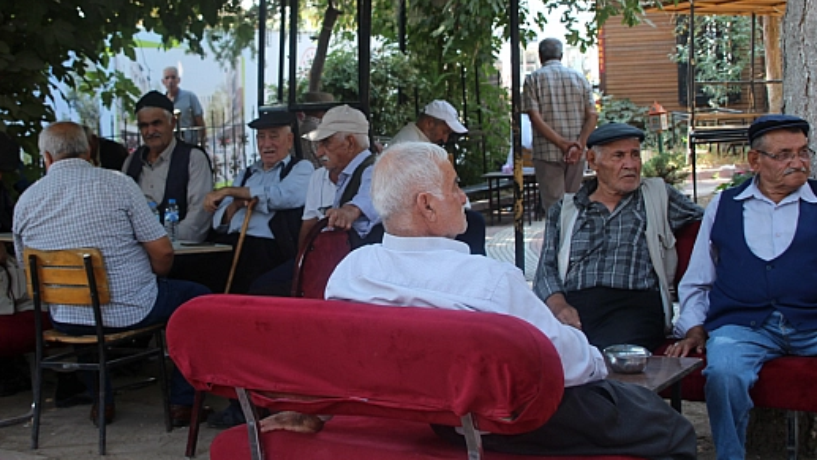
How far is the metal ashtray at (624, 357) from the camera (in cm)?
303.5
